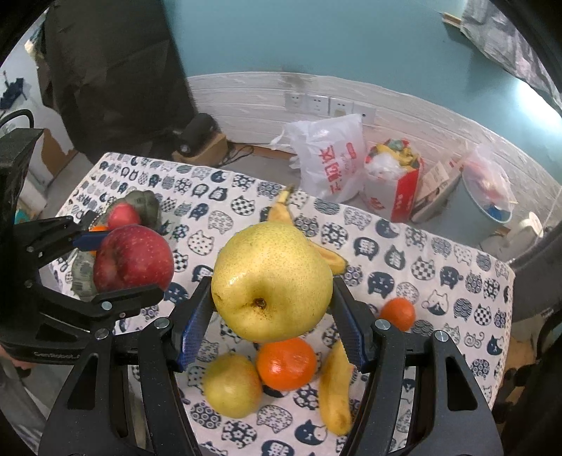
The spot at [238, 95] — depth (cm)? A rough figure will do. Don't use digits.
seventy-nine centimetres

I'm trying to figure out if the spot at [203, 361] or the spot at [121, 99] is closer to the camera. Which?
the spot at [203, 361]

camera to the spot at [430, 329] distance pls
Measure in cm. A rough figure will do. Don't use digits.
twenty-two centimetres

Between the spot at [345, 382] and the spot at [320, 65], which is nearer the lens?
the spot at [345, 382]

